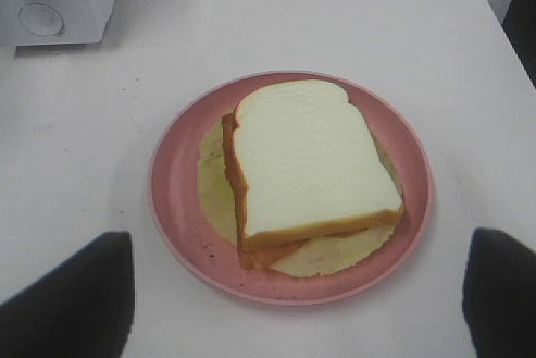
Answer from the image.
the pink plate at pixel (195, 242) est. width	0.204 m
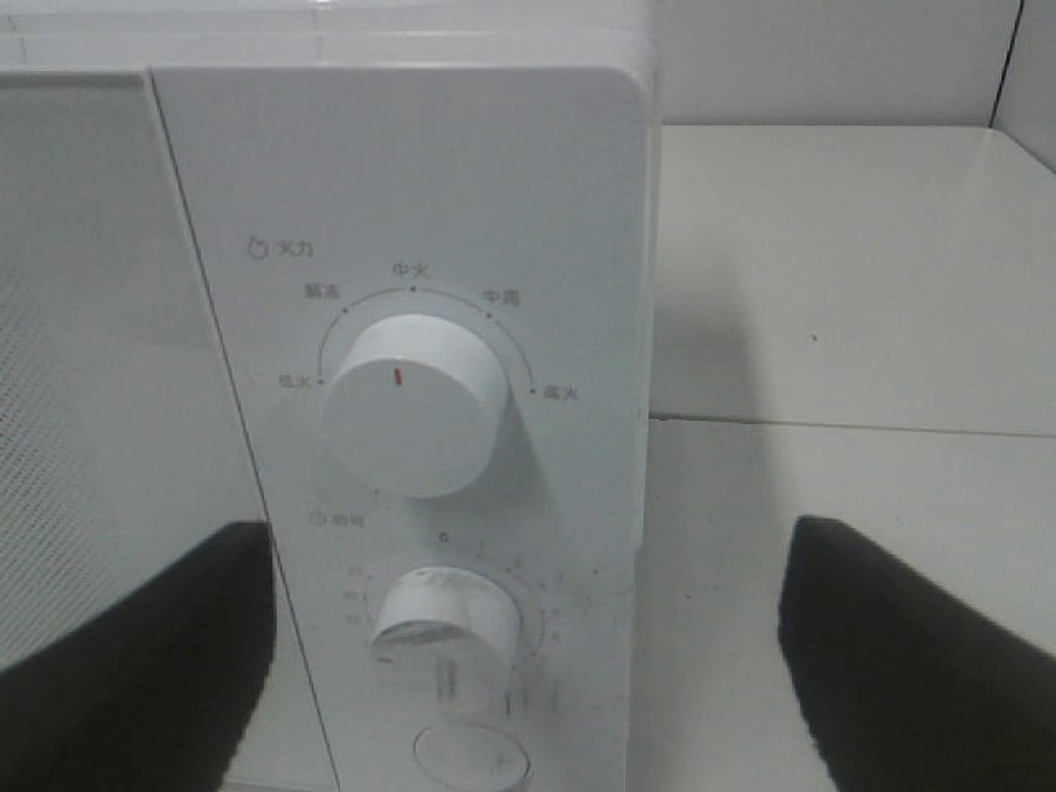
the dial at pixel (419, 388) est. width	0.035 m
